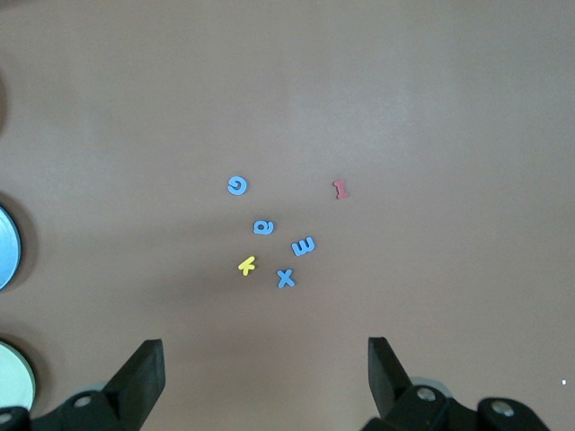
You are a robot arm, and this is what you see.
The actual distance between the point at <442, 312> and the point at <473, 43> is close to 461 mm.
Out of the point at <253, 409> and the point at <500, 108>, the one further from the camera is the point at <253, 409>.
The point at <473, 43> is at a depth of 559 mm.
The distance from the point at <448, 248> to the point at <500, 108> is 249 mm.
